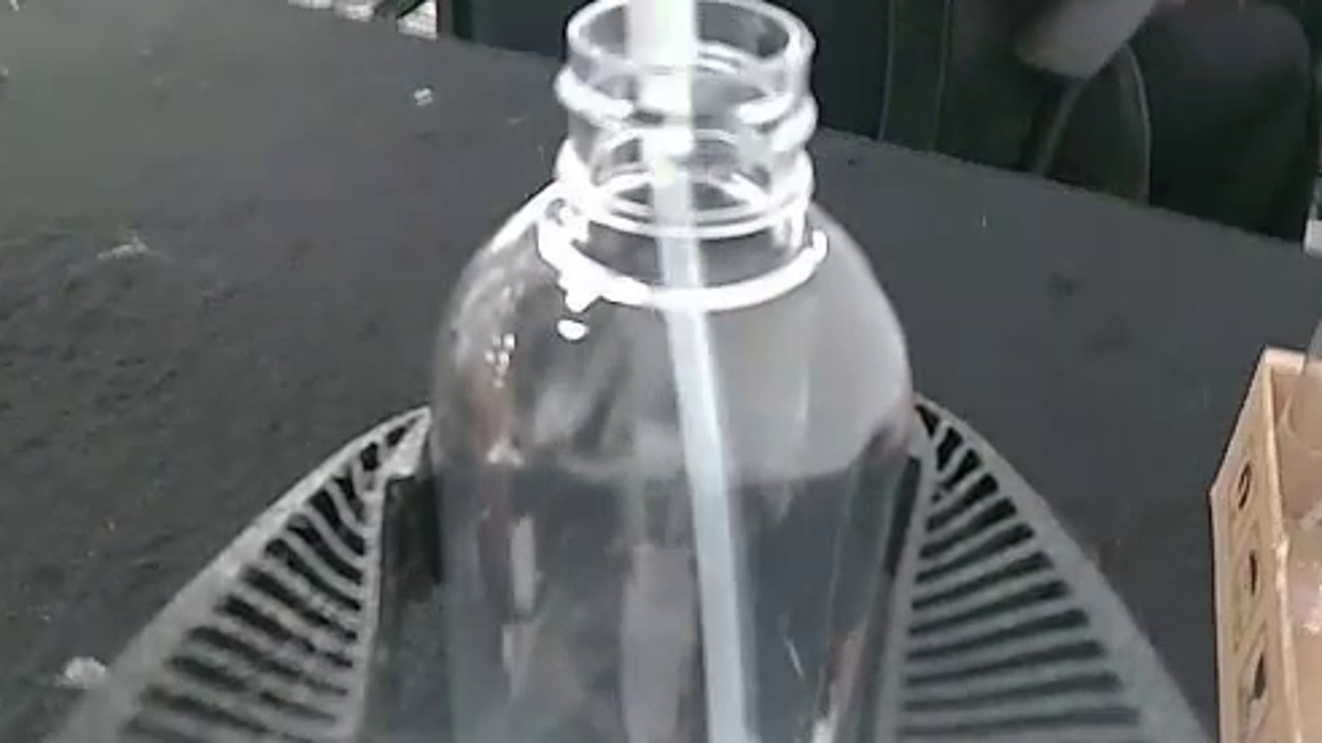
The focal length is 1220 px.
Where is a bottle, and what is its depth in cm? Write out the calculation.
Location: (574, 598)
Opposite edges: (432, 438), (914, 438)
Apparent size = 914 - 432 = 482 px
Real size ≈ 4.5 cm
Depth = focal length * real size / apparent size = 1220 * 4.5 / 482 = 11.4 cm
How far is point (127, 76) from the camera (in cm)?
58.1
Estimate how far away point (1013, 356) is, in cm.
39.3
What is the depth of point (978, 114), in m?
0.890
